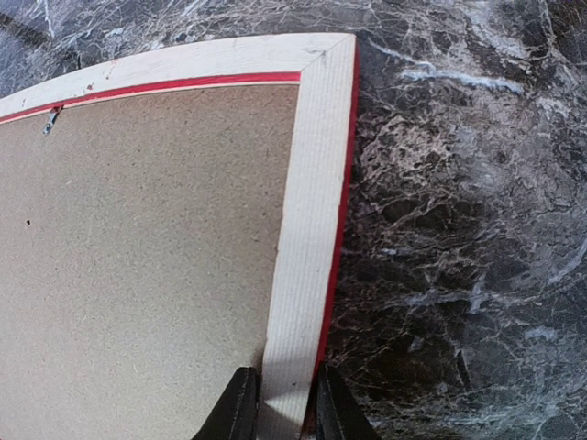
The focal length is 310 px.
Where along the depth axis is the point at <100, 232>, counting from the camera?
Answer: Approx. 0.12 m.
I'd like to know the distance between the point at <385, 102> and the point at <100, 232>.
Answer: Approx. 0.12 m.
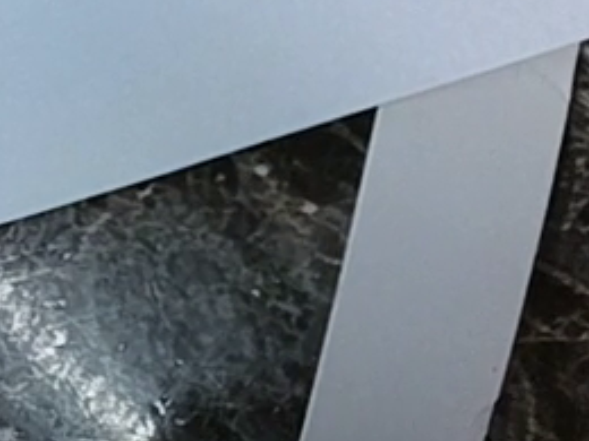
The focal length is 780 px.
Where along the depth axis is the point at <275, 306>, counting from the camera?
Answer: Approx. 0.11 m.
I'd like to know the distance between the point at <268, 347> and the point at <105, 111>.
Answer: Approx. 0.04 m.
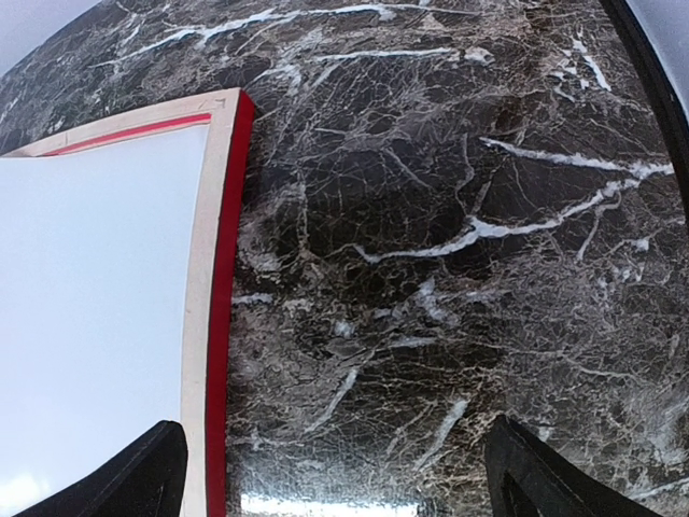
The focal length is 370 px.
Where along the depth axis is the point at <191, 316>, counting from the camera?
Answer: Approx. 0.17 m.
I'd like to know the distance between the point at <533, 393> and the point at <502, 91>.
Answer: Approx. 0.15 m.
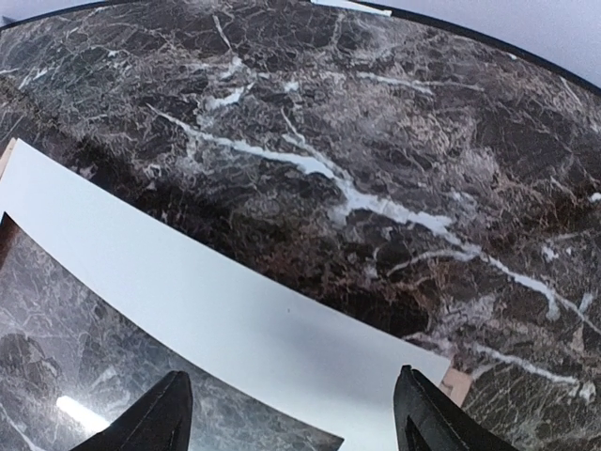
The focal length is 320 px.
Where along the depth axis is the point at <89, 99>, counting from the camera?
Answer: Approx. 0.20 m.
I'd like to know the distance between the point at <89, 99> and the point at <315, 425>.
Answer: Approx. 0.26 m.
